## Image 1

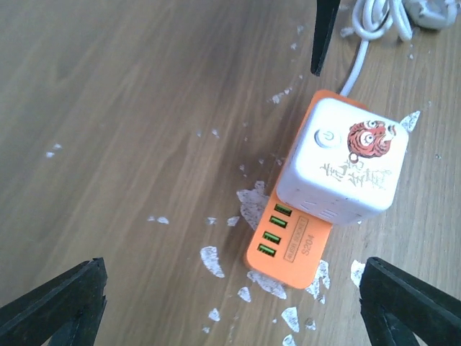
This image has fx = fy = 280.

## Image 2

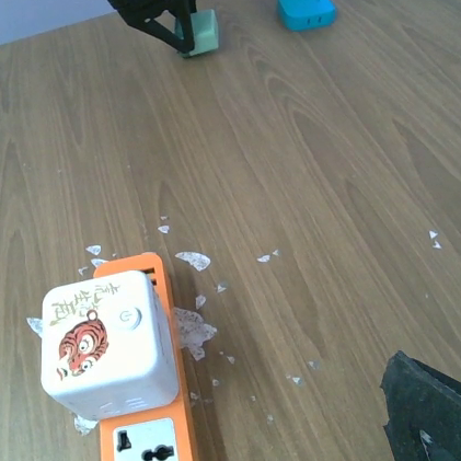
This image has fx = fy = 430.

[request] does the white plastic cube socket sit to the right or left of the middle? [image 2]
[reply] Left
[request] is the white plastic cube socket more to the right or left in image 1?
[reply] Right
